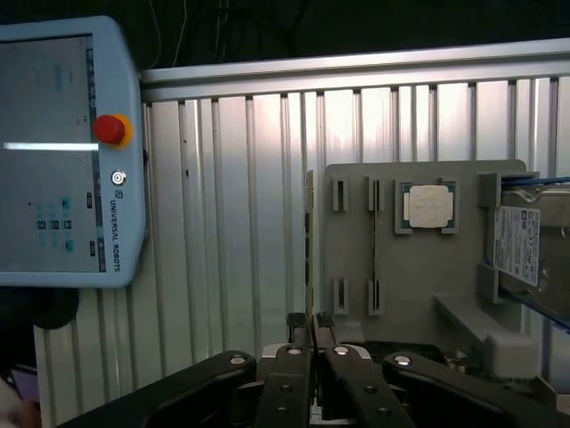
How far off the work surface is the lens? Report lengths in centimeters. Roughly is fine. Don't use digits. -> Thirty-nine centimetres
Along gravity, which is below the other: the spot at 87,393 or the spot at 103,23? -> The spot at 87,393
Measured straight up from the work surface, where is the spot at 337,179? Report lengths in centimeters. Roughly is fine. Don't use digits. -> Two centimetres
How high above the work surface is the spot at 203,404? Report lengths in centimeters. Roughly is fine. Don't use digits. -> Thirty-one centimetres
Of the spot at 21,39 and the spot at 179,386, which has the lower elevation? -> The spot at 21,39
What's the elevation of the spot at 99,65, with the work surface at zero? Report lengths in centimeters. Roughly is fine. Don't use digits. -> Five centimetres
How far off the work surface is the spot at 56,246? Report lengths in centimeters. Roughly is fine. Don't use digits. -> Four centimetres
